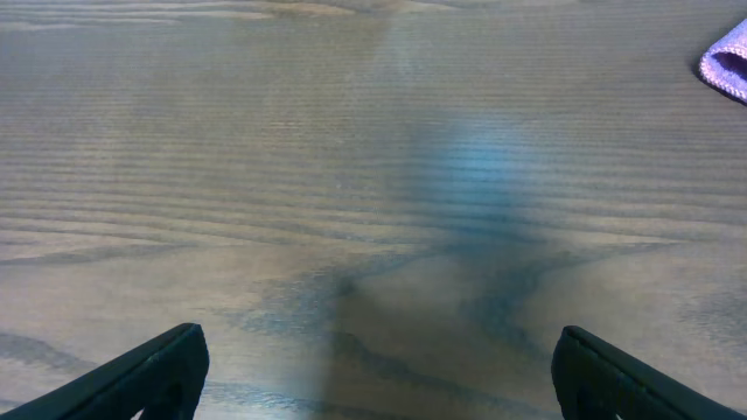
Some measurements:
### Fingertips to the purple cloth seen at (725,58), what's the distance in mm?
~276 millimetres

